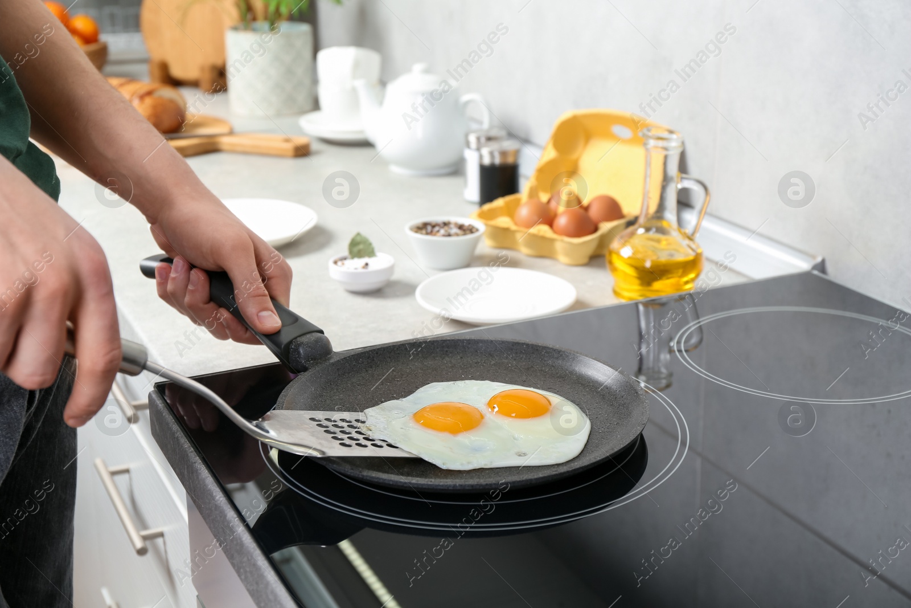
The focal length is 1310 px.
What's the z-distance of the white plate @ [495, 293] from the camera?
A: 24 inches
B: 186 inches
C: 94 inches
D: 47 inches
D
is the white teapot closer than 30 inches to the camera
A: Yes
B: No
B
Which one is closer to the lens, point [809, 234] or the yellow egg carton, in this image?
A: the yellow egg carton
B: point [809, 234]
B
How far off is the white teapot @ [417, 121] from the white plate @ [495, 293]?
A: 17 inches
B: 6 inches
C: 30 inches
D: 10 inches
A
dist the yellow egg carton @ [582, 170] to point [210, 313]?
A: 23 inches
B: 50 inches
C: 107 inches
A
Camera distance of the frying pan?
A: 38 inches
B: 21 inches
A
